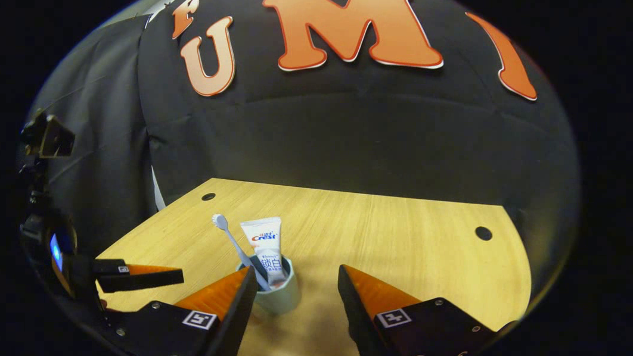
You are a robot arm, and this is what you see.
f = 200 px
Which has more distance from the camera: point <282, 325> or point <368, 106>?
Point <368, 106> is deeper.
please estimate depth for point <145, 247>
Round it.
Somewhere near 14 inches.
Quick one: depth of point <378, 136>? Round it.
The camera is 17 inches from point <378, 136>.
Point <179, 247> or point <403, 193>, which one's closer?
Point <179, 247>, it seems.
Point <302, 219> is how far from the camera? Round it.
Approximately 18 inches.
